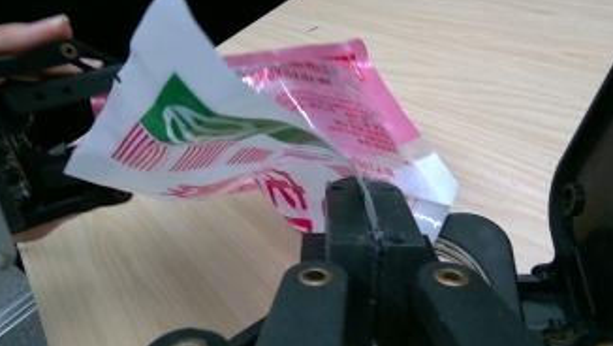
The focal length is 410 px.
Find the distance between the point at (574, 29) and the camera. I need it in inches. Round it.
14 inches

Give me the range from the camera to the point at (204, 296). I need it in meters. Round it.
0.27 meters

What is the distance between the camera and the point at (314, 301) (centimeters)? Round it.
6 centimeters

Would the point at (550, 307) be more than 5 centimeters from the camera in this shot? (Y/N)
Y

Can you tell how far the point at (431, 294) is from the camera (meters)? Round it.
0.07 meters

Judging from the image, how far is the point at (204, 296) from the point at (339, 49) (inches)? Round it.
7 inches

